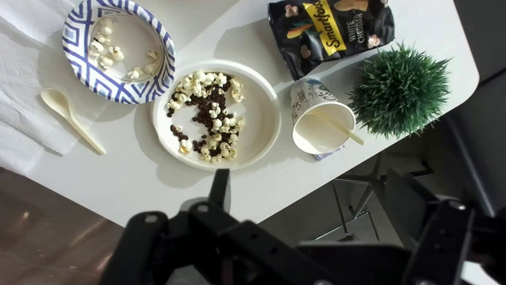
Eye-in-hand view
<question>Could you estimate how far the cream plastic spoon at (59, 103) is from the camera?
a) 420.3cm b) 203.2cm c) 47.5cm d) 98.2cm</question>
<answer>c</answer>
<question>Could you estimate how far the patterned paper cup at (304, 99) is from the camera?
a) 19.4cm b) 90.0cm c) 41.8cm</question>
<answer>c</answer>
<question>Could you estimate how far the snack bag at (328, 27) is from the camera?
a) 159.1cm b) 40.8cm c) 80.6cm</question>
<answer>b</answer>
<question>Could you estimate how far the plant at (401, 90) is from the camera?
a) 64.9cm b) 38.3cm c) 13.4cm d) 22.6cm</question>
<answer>b</answer>
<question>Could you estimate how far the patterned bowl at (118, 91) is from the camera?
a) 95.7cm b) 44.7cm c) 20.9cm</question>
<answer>b</answer>
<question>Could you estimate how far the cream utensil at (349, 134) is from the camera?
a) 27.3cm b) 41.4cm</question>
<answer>b</answer>
